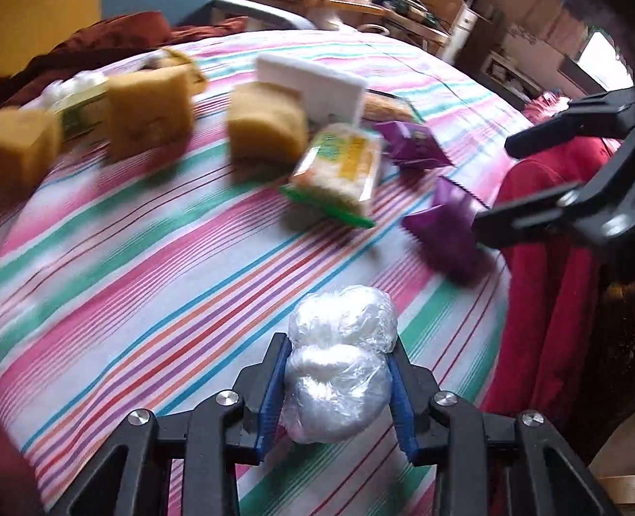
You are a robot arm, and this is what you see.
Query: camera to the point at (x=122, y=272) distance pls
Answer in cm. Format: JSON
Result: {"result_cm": 13.4}
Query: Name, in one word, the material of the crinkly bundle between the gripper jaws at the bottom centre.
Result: Plastic
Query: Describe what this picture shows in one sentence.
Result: A black two-jawed gripper holds a bundle of clear, crinkly plastic above a striped cloth, with yellowish sponge-like blocks and small packets lying farther back.
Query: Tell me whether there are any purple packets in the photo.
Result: Yes, there are purple packets in the photo.
